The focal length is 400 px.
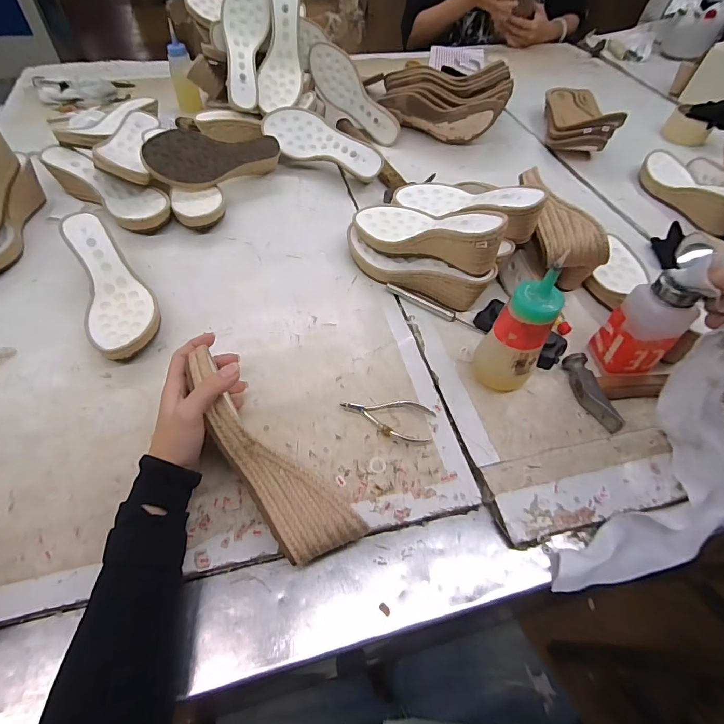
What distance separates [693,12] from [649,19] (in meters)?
0.172

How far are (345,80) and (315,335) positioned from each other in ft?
1.924

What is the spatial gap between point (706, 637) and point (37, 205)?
159.9 centimetres

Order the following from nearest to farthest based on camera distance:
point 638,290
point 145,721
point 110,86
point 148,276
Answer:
point 145,721 → point 638,290 → point 148,276 → point 110,86

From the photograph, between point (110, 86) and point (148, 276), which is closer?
point (148, 276)

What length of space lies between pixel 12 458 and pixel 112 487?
0.115 m

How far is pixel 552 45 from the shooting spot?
1231 mm

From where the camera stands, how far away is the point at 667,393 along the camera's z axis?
1.426ft

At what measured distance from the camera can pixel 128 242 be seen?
562 mm

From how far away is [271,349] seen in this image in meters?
0.478

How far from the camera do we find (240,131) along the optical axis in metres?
0.698

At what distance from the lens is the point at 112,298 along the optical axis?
479 millimetres

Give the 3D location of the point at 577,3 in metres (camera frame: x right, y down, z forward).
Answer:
(0.645, -1.080, 1.221)

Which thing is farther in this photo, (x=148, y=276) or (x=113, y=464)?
(x=148, y=276)

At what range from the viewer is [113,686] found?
0.874 ft

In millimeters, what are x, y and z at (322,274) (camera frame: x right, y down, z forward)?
(-59, -126, 567)

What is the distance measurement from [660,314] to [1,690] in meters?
0.670

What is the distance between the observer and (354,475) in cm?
39.7

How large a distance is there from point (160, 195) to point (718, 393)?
73.8 centimetres

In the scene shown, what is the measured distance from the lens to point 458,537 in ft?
1.265

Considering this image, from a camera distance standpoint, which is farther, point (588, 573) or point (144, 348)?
point (144, 348)

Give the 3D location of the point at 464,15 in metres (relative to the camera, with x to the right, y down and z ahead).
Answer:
(0.307, -1.049, 1.211)

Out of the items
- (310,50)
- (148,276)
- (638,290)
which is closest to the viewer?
(638,290)
